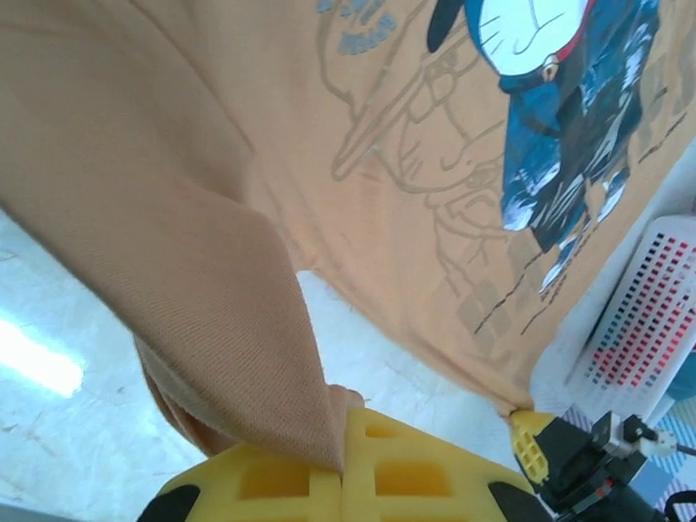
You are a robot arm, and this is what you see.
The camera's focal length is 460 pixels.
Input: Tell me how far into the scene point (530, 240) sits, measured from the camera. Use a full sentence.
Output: Point (530, 240) has a depth from the camera of 0.370 meters.
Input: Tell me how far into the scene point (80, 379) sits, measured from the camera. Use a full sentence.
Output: Point (80, 379) has a depth from the camera of 0.166 meters.
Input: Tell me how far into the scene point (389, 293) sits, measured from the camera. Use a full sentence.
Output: Point (389, 293) has a depth from the camera of 0.271 meters.
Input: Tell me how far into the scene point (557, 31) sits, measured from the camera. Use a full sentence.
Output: Point (557, 31) has a depth from the camera of 0.265 meters.
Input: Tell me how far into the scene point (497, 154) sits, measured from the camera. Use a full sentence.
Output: Point (497, 154) has a depth from the camera of 0.283 meters.
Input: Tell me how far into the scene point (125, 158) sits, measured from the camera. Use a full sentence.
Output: Point (125, 158) has a depth from the camera of 0.134 meters.
